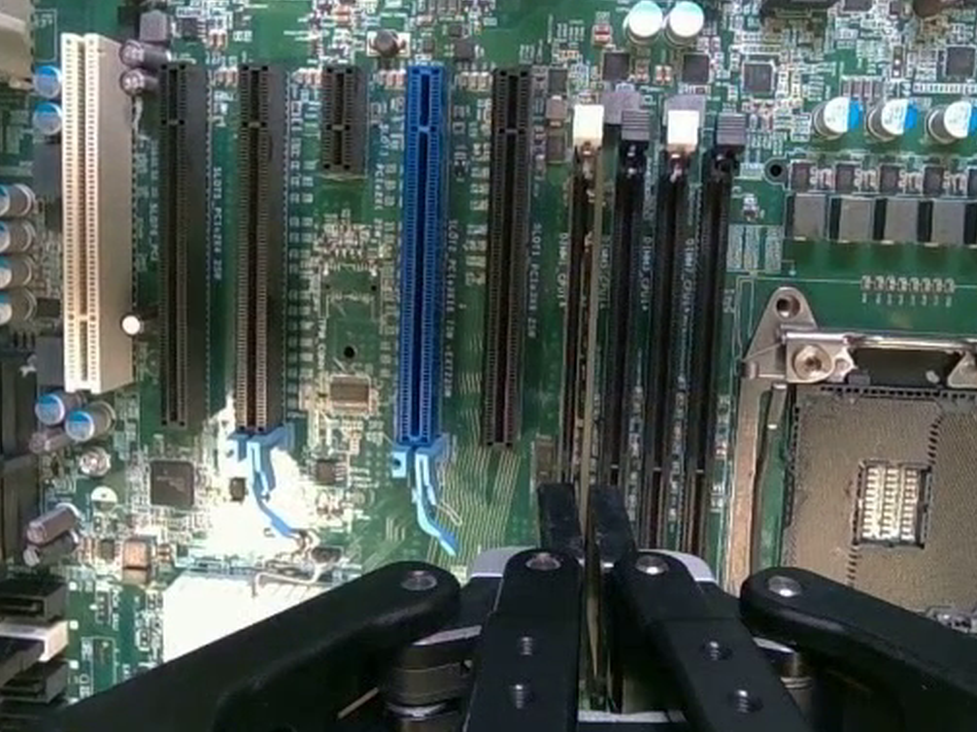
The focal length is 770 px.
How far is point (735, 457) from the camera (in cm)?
18.6
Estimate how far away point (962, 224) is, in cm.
17.3
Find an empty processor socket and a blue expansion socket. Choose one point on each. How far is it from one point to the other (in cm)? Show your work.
Empty processor socket: at (894, 482), depth ≈ 18.4 cm
Blue expansion socket: at (418, 266), depth ≈ 18.2 cm
Difference in the image plane ≈ 12.6 cm
Depth difference = 18.4 - 18.2 = 0.2 cm
Straight-line distance = sqrt(difference in the image plane^2 + depth difference^2) = sqrt(12.6^2 + 0.2^2) = 12.6 cm
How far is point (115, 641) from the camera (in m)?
0.20
